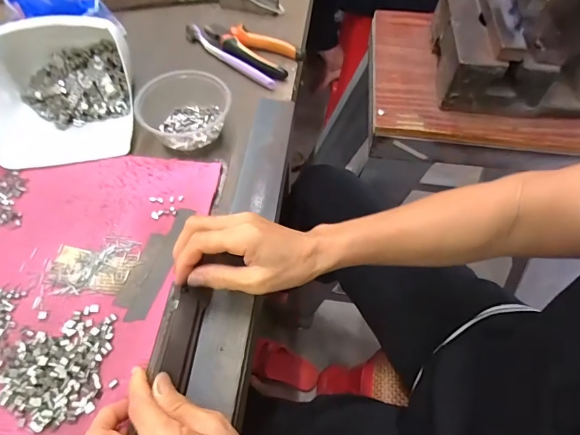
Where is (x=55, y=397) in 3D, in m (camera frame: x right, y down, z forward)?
(-0.186, 0.143, 0.302)

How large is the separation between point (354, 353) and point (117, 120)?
830mm

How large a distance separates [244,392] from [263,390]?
66.2cm

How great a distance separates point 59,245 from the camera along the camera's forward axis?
37.9 centimetres

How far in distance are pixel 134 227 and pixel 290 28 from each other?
0.425 m

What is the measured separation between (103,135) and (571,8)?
68.8 centimetres

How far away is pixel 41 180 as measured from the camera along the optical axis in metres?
0.421

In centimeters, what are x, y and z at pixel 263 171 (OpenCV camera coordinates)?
(-3.0, -5.3, 43.9)

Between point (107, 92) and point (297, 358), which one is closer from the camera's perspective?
point (107, 92)

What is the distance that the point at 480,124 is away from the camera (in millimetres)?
541

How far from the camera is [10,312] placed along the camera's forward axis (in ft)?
1.123

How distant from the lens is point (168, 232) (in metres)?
0.391

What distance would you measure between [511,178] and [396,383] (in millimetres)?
342

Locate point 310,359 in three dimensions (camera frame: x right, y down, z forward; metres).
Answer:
(0.053, 0.374, 0.997)

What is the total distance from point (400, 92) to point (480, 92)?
0.110 metres

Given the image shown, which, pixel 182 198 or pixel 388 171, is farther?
pixel 388 171

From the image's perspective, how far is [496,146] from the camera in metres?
0.542

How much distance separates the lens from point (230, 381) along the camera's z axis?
12.93 inches

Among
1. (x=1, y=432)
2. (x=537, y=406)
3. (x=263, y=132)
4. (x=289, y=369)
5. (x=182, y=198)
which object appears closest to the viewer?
(x=537, y=406)

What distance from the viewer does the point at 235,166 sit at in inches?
17.75

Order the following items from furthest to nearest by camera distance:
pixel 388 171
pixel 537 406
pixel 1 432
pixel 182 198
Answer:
pixel 388 171, pixel 182 198, pixel 1 432, pixel 537 406

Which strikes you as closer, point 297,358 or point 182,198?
point 182,198

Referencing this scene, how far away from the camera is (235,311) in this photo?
361 millimetres
